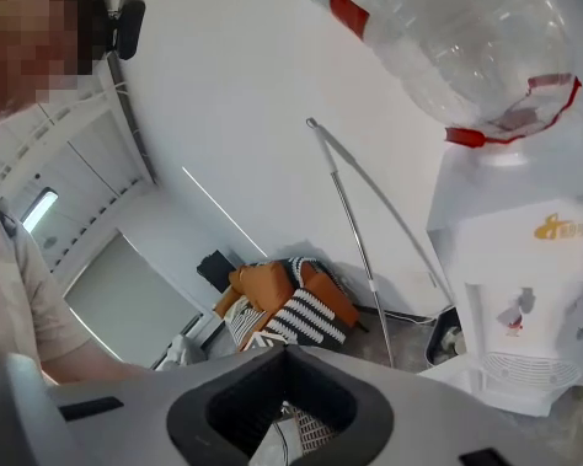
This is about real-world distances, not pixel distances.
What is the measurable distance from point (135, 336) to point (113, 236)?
1.77 m

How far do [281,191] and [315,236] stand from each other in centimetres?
29.1

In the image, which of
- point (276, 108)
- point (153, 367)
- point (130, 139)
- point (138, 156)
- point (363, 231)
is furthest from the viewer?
point (153, 367)

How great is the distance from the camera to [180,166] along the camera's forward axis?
5.194 ft

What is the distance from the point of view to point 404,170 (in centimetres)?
44.2

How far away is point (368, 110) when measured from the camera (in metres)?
0.40

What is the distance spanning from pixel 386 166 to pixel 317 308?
0.69 metres

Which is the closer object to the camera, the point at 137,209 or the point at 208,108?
the point at 208,108

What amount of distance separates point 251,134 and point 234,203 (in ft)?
2.35

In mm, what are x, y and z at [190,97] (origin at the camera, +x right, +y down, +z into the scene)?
(-505, -705, 776)

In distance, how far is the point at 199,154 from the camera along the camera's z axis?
1.15 m

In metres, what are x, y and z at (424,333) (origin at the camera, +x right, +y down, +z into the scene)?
(0.706, 0.508, 0.766)

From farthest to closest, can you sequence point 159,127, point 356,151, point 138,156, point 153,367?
point 153,367, point 138,156, point 159,127, point 356,151

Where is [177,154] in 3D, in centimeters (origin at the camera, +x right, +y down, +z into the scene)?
(-97.5, -70.4, 141.3)

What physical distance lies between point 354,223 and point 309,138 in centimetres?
30.7

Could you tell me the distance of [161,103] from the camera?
97.7cm

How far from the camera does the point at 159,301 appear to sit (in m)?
2.57

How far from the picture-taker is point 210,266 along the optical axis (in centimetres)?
239.5

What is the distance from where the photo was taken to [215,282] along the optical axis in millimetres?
2346

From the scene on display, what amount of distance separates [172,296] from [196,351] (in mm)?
988

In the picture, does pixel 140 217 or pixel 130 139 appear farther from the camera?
pixel 140 217

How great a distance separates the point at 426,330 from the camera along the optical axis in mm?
778
